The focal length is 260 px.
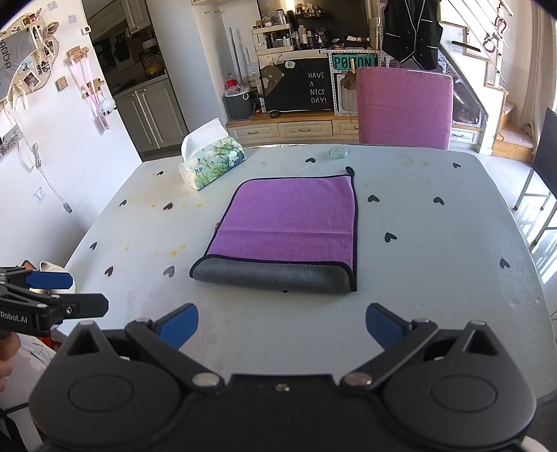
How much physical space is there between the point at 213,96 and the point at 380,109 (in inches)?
56.35

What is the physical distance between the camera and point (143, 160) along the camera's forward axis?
8.573 feet

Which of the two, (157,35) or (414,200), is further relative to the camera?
(157,35)

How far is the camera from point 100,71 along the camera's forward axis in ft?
2.84

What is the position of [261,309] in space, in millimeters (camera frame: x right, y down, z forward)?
(-37, 110, 409)

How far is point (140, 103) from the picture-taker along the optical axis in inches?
82.57

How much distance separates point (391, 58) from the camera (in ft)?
4.77

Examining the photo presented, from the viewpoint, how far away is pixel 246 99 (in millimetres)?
2079

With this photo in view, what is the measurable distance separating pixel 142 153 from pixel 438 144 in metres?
3.09

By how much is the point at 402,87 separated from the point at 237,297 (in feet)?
5.93

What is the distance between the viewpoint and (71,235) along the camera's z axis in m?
0.90

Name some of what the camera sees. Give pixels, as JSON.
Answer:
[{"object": "white cup", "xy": [72, 284]}]

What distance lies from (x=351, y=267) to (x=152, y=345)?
1.290 ft

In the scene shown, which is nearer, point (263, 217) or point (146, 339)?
point (146, 339)

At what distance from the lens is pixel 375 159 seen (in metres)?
0.64

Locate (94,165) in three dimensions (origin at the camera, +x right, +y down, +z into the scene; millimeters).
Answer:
(-951, -380, 1001)

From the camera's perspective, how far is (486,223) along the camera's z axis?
43.7cm

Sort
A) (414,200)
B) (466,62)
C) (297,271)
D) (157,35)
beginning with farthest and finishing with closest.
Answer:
(157,35) > (466,62) > (414,200) > (297,271)
